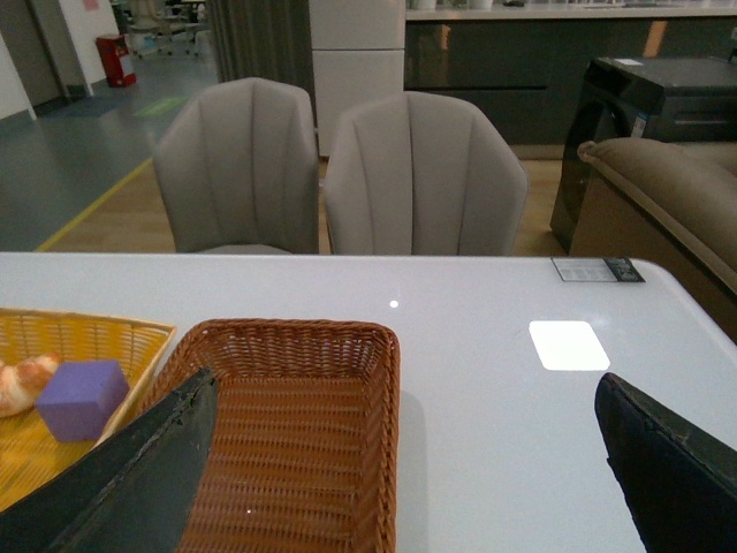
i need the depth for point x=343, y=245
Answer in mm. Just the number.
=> 1025
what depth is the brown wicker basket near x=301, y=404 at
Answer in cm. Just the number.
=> 50.8
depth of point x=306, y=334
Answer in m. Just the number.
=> 0.534
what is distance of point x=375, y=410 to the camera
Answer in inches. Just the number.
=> 18.8
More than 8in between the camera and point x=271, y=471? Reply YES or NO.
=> YES
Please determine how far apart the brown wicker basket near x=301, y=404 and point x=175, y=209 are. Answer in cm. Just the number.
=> 93.4
